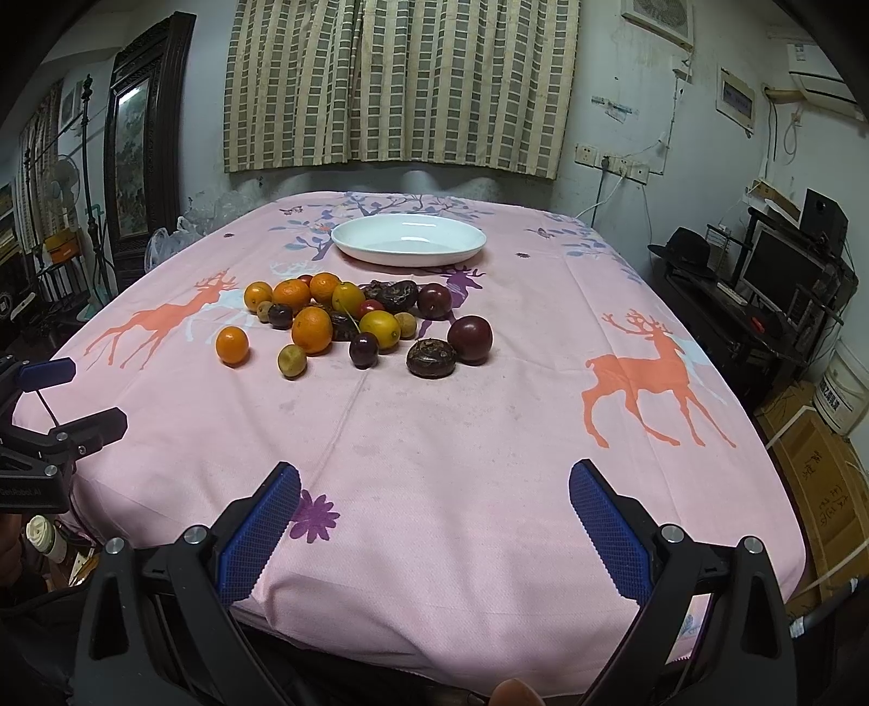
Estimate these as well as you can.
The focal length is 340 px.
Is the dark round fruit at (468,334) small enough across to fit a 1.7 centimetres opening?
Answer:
Nope
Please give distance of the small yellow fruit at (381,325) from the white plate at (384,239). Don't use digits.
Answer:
Thirty-four centimetres
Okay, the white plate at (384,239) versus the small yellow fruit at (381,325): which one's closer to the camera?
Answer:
The small yellow fruit
